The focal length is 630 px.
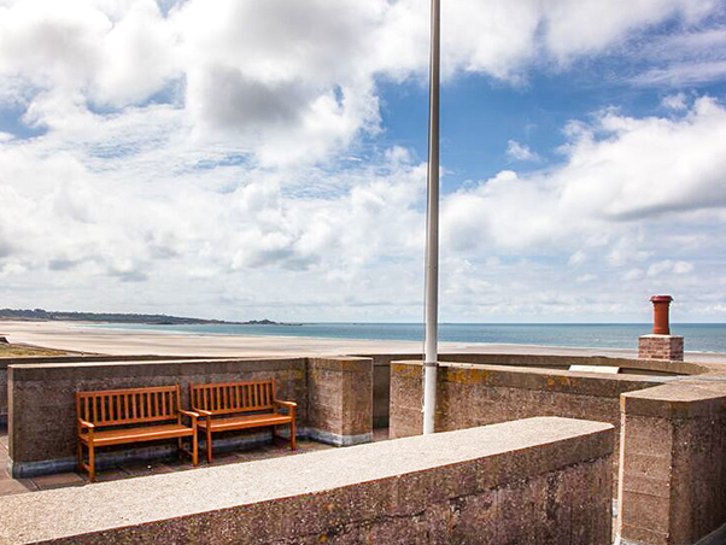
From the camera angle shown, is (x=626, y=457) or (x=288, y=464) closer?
(x=288, y=464)

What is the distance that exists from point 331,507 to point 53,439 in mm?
6493

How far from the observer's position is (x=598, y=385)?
5.86 metres

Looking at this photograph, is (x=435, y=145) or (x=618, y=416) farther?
(x=435, y=145)

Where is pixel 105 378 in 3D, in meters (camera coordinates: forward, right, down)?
(8.04, -3.31, 1.36)

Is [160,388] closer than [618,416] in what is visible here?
No

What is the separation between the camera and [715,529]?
496 cm

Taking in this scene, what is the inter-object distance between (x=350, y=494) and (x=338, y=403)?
22.7ft

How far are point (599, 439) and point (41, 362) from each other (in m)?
9.69

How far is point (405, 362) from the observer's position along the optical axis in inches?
306

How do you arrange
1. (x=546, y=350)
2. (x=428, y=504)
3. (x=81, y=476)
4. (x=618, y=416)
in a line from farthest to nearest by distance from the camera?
(x=546, y=350) > (x=81, y=476) > (x=618, y=416) > (x=428, y=504)

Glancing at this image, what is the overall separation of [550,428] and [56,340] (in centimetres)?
7582

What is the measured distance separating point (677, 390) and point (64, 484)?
6.48 m

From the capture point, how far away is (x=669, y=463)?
4.59m

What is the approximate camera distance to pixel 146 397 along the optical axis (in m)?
8.45

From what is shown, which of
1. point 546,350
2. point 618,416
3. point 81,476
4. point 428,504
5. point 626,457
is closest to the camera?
point 428,504

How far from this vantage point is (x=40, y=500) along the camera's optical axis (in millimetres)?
2162

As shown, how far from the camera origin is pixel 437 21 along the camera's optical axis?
7864 millimetres

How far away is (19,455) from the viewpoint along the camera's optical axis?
7.40 metres

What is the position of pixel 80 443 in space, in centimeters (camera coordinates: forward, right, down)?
(772, -349, 211)

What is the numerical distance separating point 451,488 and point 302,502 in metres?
0.78

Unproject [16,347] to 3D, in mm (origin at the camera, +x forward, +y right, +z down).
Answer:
(27934, -15498, 3371)

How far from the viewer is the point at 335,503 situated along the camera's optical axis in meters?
2.40
